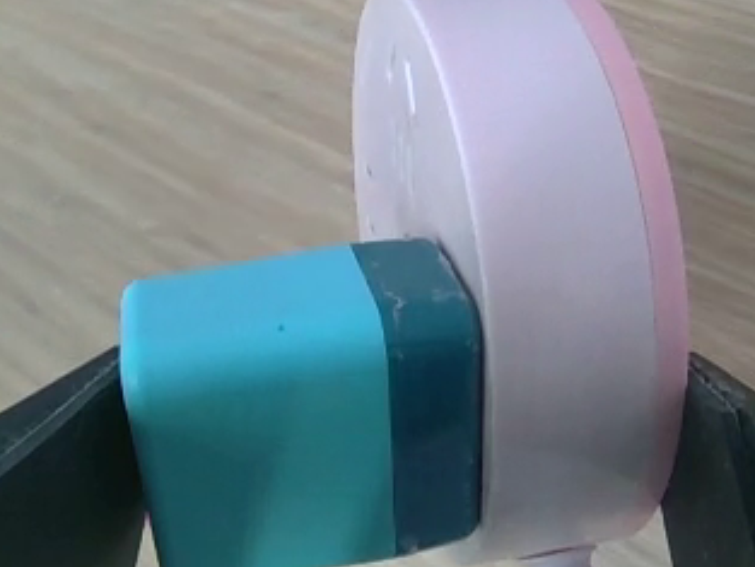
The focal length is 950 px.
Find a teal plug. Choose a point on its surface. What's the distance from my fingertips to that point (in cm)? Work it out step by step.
Where the fingertips would meet: pixel (408, 373), depth ≈ 14.9 cm
Teal plug: pixel (302, 392), depth ≈ 11.5 cm
Forward = object depth - fingertip depth = 11.5 - 14.9 = -3.4 cm
Right of the fingertips ≈ -1.2 cm
Down from the fingertips ≈ -0.2 cm
Total distance = sqrt(forward^2 + right^2 + down^2) = sqrt((-3.4)^2 + (-1.2)^2 + (-0.2)^2) = 3.6 cm
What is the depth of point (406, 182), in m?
0.147
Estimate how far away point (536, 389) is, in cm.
11.7
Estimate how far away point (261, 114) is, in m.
0.389
